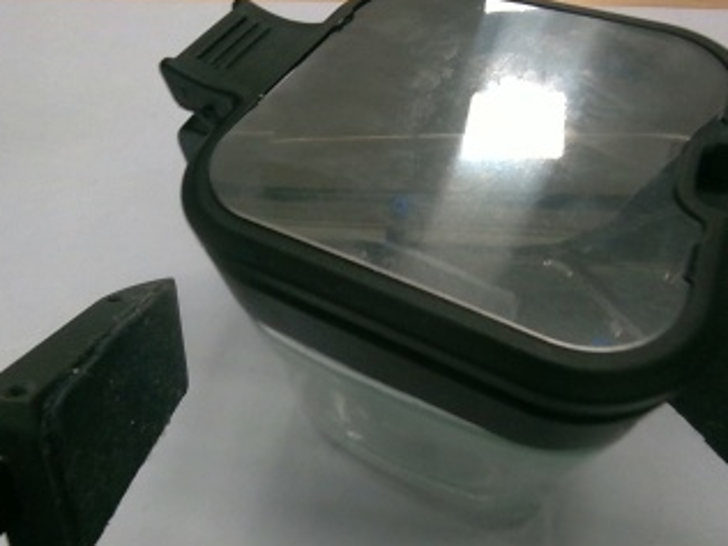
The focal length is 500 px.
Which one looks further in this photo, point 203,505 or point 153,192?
point 153,192

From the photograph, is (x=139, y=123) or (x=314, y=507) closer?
(x=314, y=507)

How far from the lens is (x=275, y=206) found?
0.069 m

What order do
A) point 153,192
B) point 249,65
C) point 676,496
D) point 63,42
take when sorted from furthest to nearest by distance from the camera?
point 63,42 > point 153,192 > point 676,496 > point 249,65

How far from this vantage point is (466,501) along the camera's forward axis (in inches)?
4.92

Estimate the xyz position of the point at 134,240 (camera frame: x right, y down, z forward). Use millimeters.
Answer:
(-82, -12, 181)

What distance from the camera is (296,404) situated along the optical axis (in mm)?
142

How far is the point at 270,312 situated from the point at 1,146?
0.688 feet

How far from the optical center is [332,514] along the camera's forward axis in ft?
0.414

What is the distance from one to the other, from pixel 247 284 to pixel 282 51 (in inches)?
1.80

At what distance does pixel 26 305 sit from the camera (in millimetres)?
170

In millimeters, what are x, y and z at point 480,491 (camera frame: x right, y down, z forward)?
(29, 55, 125)

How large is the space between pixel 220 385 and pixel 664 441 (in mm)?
122

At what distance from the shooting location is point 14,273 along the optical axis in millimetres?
178

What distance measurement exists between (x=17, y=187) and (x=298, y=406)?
0.151 meters

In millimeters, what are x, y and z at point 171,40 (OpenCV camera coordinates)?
(-96, -117, 252)

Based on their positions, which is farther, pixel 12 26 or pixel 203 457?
pixel 12 26

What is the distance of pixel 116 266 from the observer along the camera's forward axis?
17.6cm

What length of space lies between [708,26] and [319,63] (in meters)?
0.223

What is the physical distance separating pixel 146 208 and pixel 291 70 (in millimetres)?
124

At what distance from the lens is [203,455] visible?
0.450ft

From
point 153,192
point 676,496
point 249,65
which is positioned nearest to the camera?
point 249,65

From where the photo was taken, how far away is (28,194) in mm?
199
